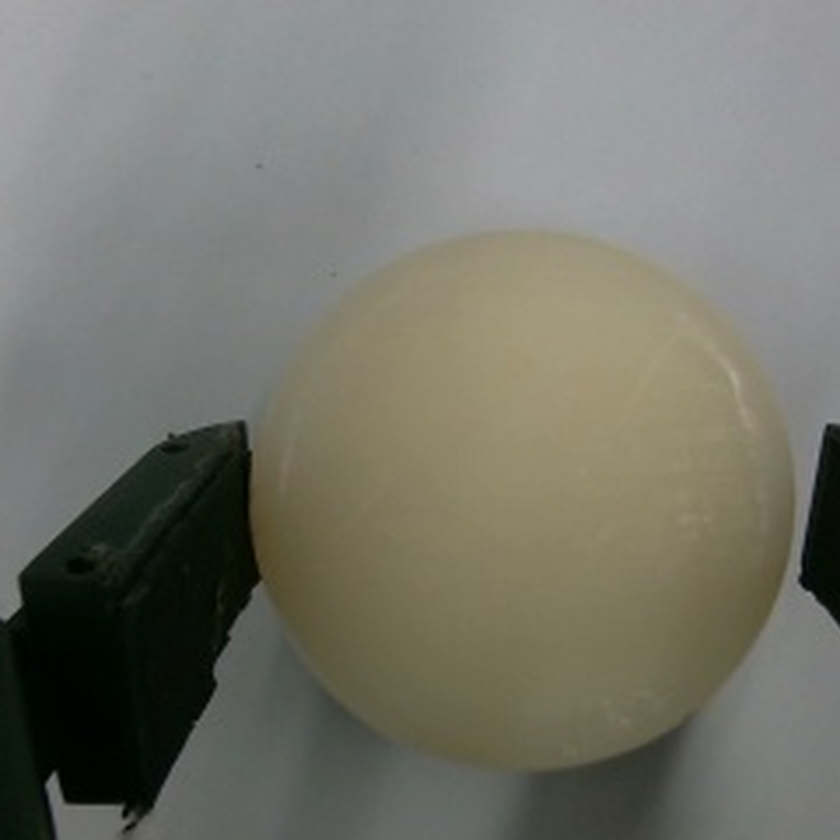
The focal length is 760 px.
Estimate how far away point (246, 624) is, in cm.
12.3
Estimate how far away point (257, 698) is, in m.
0.122
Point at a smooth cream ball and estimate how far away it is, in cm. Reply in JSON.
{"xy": [523, 491], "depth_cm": 8.9}
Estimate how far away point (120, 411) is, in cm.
12.4
